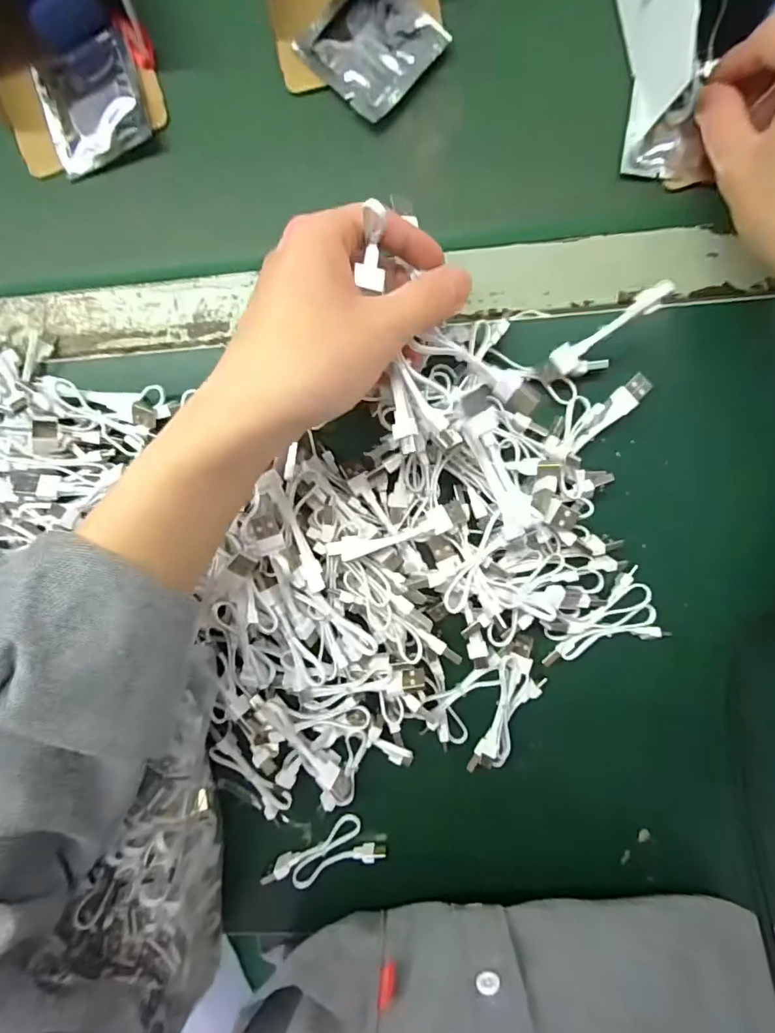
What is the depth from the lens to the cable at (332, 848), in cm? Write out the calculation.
Edges: (260, 882), (385, 835)
Actual size parallel to the image plane ~ 8.9 cm
Size in pixels = sqrt((385 - 260)**2 + (882 - 835)**2) = 134 px
Focal length ~ 490 px
Depth = focal length * actual size / size in pixels = 490 * 8.9 / 134 = 32.5 cm
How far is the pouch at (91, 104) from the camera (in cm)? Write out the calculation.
Edges: (71, 50), (118, 159)
Actual size parallel to the image plane ~ 7.2 cm
Size in pixels = sqrt((118 - 71)**2 + (159 - 50)**2) = 119 px
Depth = focal length * actual size / size in pixels = 490 * 7.2 / 119 = 29.6 cm
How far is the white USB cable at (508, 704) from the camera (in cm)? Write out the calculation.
Edges: (526, 657), (492, 768)
Actual size parallel to the image plane ~ 7.1 cm
Size in pixels = sqrt((526 - 492)**2 + (768 - 657)**2) = 116 px
Depth = focal length * actual size / size in pixels = 490 * 7.1 / 116 = 30.0 cm
